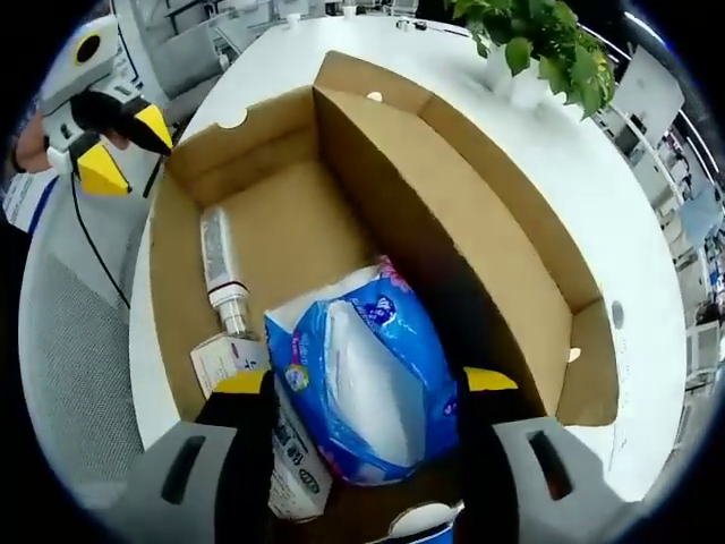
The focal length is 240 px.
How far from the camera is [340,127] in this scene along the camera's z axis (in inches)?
6.18

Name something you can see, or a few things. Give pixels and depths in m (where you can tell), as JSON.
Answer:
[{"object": "small white carton", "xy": [289, 453], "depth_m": 0.099}, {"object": "crinkly blue-and-white soft pack", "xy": [368, 380], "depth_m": 0.112}, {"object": "clear tube", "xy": [219, 272]}, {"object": "box", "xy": [453, 215], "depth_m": 0.117}]

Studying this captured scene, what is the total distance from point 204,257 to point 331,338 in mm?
129

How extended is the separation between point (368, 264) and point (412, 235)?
0.064 m

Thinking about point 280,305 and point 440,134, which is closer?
point 280,305

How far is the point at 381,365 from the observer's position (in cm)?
11.4

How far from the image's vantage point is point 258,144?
18.5 centimetres

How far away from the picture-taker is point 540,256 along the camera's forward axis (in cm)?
18.5

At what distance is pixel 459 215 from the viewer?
122 mm

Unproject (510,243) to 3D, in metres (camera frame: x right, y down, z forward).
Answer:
(0.105, -0.018, 0.147)

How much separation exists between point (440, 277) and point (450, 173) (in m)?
0.088

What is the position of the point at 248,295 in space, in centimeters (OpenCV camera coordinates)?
(-9.3, 2.2, 17.7)

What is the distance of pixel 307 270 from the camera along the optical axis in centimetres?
18.9

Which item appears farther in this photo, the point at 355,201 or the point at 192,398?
the point at 355,201

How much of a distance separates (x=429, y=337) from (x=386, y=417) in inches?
1.91

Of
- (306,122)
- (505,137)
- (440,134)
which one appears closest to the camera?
(306,122)

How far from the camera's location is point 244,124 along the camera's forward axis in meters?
0.158

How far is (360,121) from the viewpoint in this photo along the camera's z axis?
0.467ft
